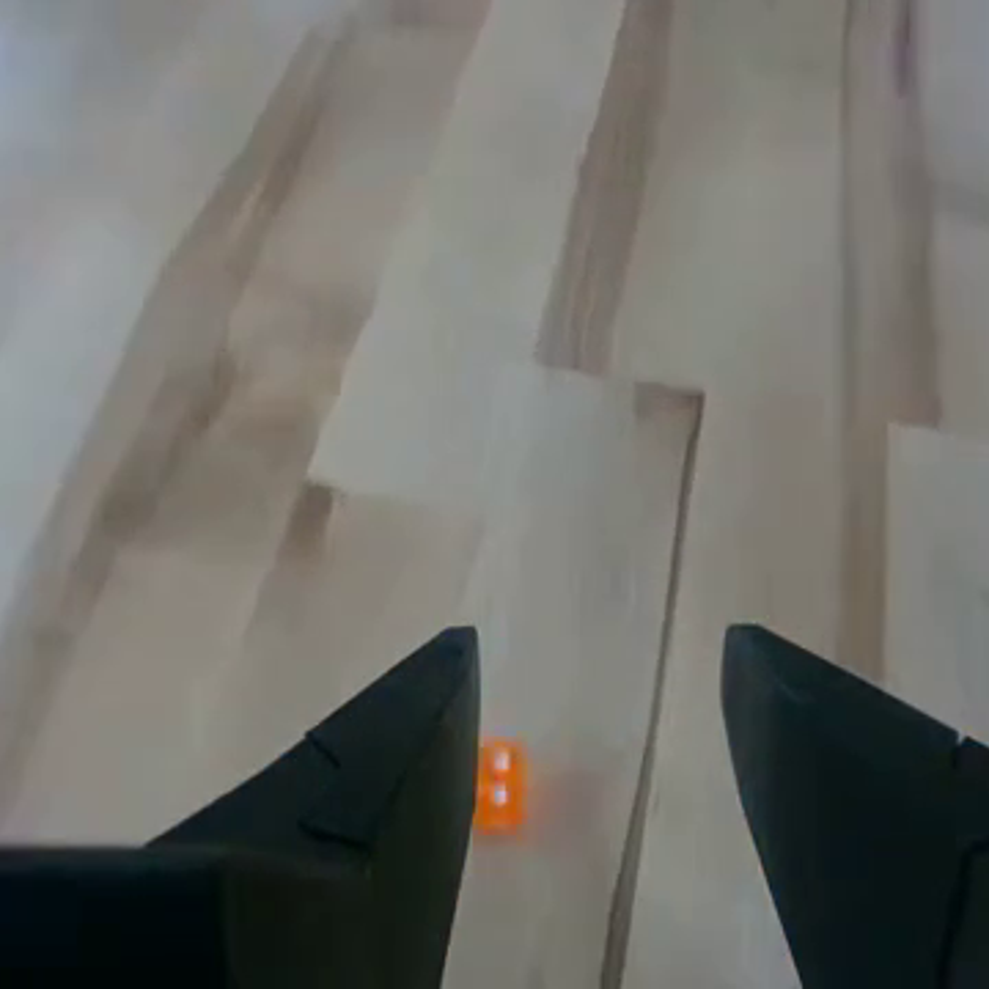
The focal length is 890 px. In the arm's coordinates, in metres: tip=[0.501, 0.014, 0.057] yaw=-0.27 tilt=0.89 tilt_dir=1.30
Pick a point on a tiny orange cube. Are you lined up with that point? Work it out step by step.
Tiny orange cube: at (501, 784)
Spot straight below the gripper: (579, 791)
Error right in the picture ≈ -0.015 m
Error up in the picture ≈ 0.001 m
Picture right, in the arm's axes = (cos(yaw), sin(yaw)) = (cos(-0.27), sin(-0.27)) = (0.964, -0.267)
Picture up, in the arm's axes = (-sin(yaw), cos(yaw)) = (0.267, 0.964)
Move = error right × picture right + error up × picture up = -0.015 × (0.964, -0.267) + 0.001 × (0.267, 0.964) = (-0.014, 0.005) m
Target = tip + move = (0.501, 0.014) + (-0.014, 0.005) = (0.487, 0.019) m
Length of the move = √((-0.014)² + 0.005²) = 0.015 m
Lined up (within 0.02 m)? 0.015 < 0.02, so yes
